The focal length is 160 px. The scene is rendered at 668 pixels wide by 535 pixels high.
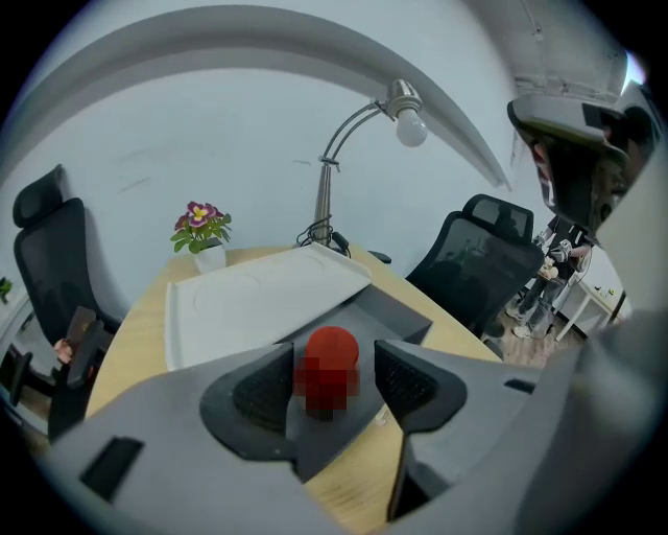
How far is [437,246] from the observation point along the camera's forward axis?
0.783 meters

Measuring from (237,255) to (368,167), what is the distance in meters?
0.648

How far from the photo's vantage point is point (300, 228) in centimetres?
65.2

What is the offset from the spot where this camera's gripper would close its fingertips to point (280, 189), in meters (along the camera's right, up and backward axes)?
(-0.216, 0.342, -0.432)

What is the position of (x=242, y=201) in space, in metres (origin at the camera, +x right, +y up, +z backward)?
(-0.337, 0.237, -0.502)

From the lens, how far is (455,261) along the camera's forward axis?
2.198 feet

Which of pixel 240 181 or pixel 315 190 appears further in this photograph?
pixel 315 190

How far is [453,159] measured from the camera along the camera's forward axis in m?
0.855

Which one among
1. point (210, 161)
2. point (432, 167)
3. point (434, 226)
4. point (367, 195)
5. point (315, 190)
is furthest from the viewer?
point (434, 226)

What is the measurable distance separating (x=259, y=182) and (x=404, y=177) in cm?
72.4

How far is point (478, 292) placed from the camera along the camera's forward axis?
53.4cm

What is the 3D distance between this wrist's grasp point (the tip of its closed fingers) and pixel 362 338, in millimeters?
120

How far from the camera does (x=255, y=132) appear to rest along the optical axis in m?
0.402

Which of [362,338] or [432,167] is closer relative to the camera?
[362,338]

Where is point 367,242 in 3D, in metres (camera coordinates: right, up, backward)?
(0.180, 0.130, -0.860)

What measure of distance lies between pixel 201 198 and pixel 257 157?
9.46 inches

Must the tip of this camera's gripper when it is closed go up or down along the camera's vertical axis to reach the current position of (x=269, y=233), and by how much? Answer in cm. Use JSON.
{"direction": "up", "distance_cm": 18.6}

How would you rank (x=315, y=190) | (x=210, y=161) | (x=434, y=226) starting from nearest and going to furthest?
(x=210, y=161)
(x=315, y=190)
(x=434, y=226)

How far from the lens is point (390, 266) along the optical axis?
1.062 meters

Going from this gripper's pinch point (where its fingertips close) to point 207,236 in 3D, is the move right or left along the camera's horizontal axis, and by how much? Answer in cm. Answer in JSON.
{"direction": "left", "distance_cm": 27.6}

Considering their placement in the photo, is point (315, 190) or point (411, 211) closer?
point (315, 190)

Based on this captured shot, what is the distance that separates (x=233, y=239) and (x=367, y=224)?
24.81 inches

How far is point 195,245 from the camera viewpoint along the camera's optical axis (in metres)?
0.246

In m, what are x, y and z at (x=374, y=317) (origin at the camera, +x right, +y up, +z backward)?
(0.064, -0.084, -0.250)

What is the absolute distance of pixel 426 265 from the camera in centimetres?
79.7

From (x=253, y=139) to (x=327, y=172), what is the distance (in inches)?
14.04

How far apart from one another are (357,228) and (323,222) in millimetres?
437
